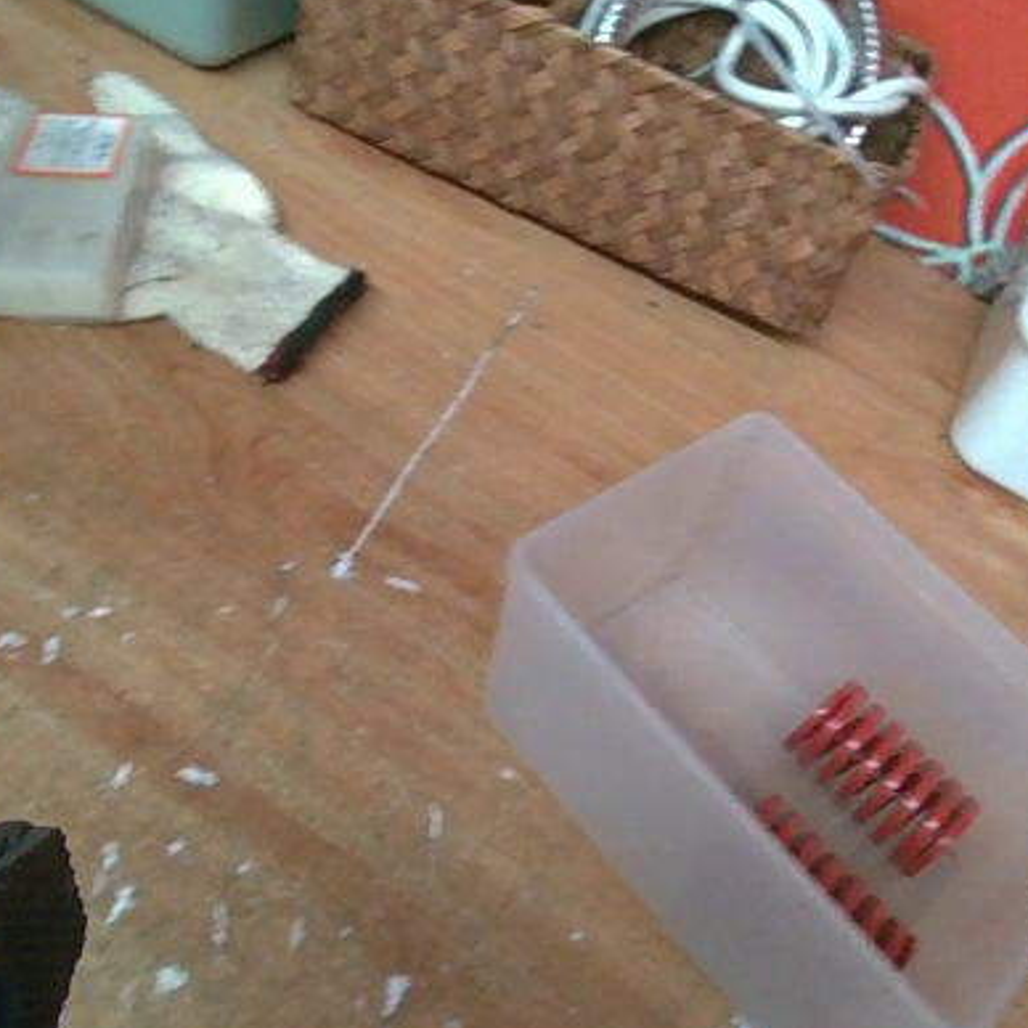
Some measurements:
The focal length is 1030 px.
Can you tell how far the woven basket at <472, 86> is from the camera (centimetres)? It's 41.9 centimetres away.
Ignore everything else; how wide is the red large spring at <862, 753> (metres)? 0.029 metres, roughly.
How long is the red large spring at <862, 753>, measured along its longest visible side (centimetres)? I'd say 5.2 centimetres.
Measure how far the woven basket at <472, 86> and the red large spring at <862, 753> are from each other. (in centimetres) Estimated: 29.8 centimetres.
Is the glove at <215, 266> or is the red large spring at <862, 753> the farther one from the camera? Looks like the glove.
